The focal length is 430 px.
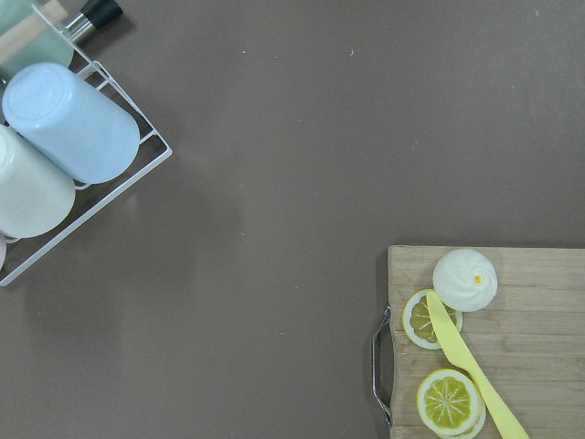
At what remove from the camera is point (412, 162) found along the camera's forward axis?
45.1cm

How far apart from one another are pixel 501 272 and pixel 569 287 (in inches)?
2.69

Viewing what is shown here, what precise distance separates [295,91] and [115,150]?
205 mm

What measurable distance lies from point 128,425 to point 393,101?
1.402 feet

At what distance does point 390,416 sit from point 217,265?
22.4cm

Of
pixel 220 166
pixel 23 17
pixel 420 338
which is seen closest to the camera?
pixel 23 17

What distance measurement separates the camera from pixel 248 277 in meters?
0.435

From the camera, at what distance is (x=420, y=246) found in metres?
0.425

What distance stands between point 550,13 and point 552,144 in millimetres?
152

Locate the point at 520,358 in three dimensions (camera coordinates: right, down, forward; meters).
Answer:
(0.220, 0.131, 0.410)

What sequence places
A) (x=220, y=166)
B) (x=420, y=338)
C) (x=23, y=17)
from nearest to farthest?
1. (x=23, y=17)
2. (x=420, y=338)
3. (x=220, y=166)

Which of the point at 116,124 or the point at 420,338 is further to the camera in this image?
the point at 420,338

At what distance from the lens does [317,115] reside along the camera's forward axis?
45.7 centimetres

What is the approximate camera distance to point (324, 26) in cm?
47.0

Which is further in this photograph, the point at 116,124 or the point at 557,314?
the point at 557,314

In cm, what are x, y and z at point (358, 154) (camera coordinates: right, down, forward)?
(7.0, -7.2, 45.2)

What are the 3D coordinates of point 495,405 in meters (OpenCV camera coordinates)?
(0.187, 0.169, 0.391)

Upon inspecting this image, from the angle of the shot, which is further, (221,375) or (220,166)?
(220,166)

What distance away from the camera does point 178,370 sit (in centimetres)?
42.2

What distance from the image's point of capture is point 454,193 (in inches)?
17.59

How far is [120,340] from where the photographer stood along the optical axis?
42.6 cm

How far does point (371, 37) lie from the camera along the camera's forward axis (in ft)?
1.536

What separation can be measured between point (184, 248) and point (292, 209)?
119 millimetres
